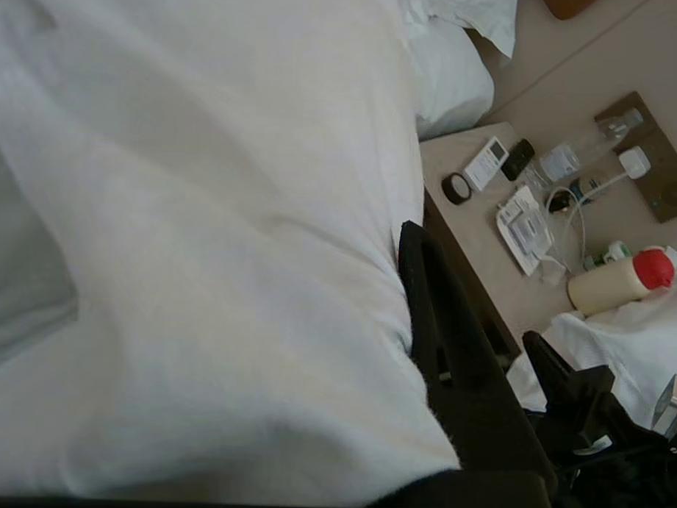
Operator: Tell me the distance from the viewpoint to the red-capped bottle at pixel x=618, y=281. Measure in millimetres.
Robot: Maybe 799 millimetres.
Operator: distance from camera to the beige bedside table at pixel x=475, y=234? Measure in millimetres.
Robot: Around 769 millimetres.
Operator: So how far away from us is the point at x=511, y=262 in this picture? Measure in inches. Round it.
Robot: 31 inches or so.
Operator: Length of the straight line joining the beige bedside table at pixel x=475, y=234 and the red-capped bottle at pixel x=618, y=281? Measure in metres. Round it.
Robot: The distance is about 0.27 metres.
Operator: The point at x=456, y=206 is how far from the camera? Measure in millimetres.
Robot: It's roughly 772 millimetres from the lens.
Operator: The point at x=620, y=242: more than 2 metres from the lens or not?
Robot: no
